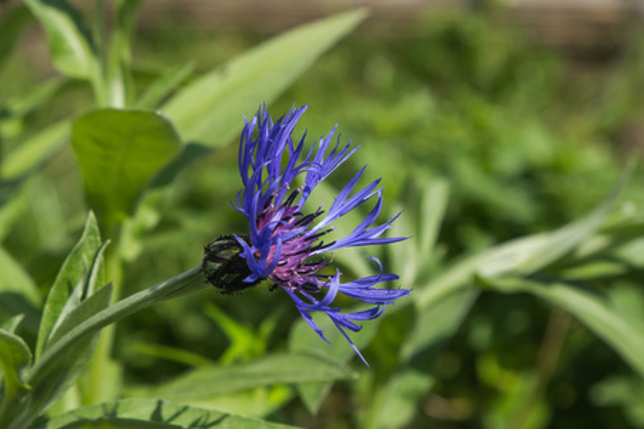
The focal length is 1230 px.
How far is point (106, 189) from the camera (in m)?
0.340
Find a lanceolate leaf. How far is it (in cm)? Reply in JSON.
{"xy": [252, 80], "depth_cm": 37.7}
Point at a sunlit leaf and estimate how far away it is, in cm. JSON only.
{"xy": [249, 376], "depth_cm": 32.3}
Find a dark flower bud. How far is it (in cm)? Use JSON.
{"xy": [226, 265], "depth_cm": 24.9}
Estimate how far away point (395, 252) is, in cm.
38.1
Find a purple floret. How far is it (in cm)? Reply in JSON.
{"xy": [304, 232], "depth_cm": 26.1}
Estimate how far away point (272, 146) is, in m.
0.257
